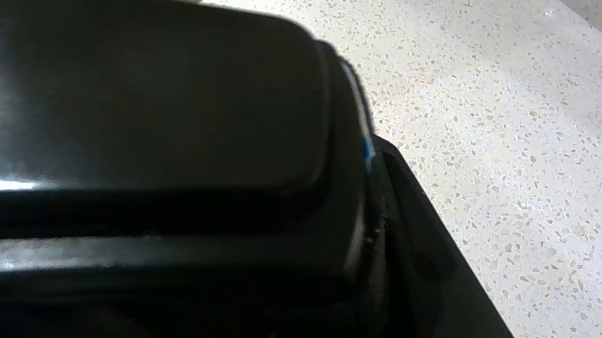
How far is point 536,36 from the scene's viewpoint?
0.35m

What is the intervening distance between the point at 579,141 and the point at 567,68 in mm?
76

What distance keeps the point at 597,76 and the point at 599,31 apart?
6.0cm

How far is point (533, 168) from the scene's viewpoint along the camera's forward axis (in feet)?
0.91

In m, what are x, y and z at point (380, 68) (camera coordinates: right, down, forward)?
(0.061, -0.079, 0.320)

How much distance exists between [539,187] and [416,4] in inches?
7.61

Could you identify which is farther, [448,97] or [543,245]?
[448,97]

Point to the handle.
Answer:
[105,125]

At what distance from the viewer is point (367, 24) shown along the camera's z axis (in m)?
0.34

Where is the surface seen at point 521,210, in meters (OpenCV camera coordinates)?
(0.137, 0.026, 0.258)

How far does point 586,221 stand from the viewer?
256mm

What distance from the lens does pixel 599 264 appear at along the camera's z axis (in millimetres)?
240

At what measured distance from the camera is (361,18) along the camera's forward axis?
0.35 m

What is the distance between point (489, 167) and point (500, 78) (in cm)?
8.9

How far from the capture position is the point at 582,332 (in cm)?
21.9

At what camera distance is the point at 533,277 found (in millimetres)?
234

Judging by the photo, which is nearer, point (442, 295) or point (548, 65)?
point (442, 295)
